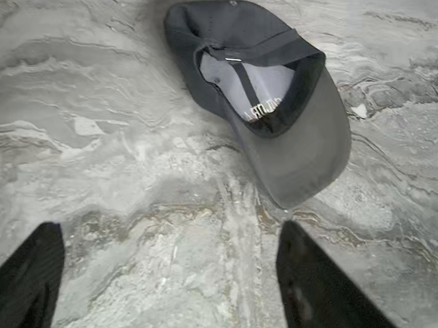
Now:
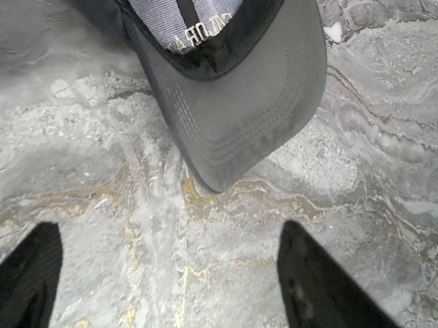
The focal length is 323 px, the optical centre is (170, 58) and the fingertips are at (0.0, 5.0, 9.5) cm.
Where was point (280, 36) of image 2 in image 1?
[313, 112]
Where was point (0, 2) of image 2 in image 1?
[146, 93]
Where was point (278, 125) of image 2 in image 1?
[321, 172]
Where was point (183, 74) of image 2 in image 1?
[254, 133]
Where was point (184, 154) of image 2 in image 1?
[260, 185]
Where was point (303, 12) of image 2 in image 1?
[327, 96]
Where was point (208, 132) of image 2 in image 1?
[272, 171]
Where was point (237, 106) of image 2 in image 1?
[290, 156]
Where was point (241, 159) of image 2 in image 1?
[296, 194]
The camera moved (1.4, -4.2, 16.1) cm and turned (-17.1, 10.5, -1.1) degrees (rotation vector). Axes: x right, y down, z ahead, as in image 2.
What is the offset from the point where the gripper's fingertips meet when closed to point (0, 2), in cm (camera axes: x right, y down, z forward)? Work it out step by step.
In image 1: (146, 93)
Lens distortion: small
With the camera's turn undone = (146, 93) rotated by (17.1, -10.5, 1.1) degrees = (84, -6)
Shift in x = 84 - 0 = 84 px
Pixels from centre = 84 - 170 = -86 px
Depth = (focal length * move right - pixels from centre * move ahead) / shift = (323 * 1.4 - (-86) * 16.1) / 84 = (452.2 - (-1384.6)) / 84 = 1836.8 / 84 = 21.9 cm
Right of the camera ~ -11.6 cm
Down from the camera ~ -3.6 cm
From the fingertips = (right, down, depth) - fingertips = (-11.6, -3.6, 21.9) - (0.0, 5.0, 9.5) = (-11.6, -8.6, 12.4) cm
Between the fingers? no
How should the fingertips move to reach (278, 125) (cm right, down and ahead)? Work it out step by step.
In image 1: (321, 172)
Lens distortion: small, but non-square pixels can throw off triangulation
Estimated depth ~ 24.6 cm
Right of the camera ~ 8.3 cm
Down from the camera ~ 4.8 cm
From the fingertips = (right, down, depth) - fingertips = (8.3, 4.8, 24.6) - (0.0, 5.0, 9.5) = (8.3, -0.2, 15.1) cm
Between the fingers? no
